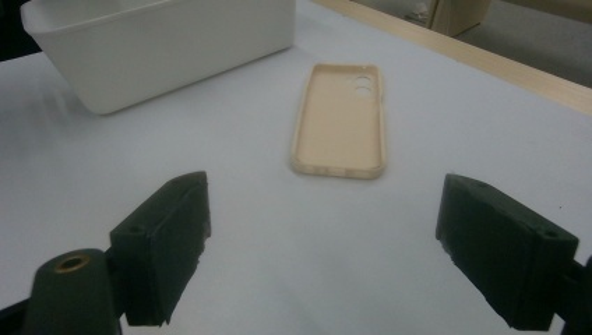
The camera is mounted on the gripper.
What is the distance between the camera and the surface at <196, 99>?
I'd say 338 mm.

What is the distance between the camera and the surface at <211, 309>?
I'd say 189 mm.

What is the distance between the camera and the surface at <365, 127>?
I'd say 297 mm.

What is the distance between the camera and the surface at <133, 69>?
I'd say 305 mm.

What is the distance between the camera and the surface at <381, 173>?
I'd say 257 mm.

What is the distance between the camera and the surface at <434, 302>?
I'd say 187 mm.

